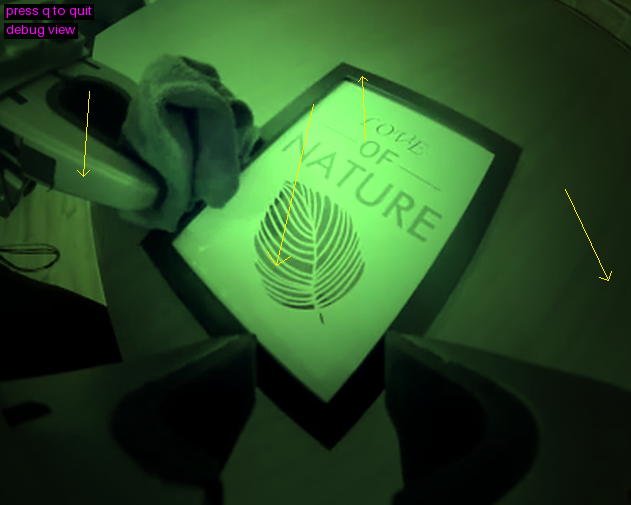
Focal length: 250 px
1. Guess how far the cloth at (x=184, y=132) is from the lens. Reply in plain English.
It's about 9.7 cm away.
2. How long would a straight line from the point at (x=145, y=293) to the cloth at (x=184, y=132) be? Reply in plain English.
The distance is about 10.9 cm.
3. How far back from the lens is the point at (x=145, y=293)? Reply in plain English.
It's about 14.9 cm away.
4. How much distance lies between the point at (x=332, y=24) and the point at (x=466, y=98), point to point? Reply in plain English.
Roughly 18.2 cm in a straight line.
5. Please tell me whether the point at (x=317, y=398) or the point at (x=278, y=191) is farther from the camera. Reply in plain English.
That would be the point at (x=278, y=191).
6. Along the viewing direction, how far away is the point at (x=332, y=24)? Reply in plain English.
22.2 cm.
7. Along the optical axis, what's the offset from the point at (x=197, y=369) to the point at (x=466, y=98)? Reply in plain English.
About 10.0 cm further away.
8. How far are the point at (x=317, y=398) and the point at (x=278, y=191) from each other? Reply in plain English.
They're about 11.8 cm apart.
